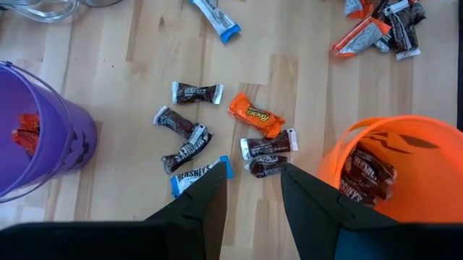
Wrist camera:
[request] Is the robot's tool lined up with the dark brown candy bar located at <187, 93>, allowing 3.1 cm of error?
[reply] No.
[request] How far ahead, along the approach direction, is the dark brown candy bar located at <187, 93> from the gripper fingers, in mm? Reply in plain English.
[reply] The forward distance from the fingertips along the tool axis to the dark brown candy bar located at <187, 93> is 235 mm.
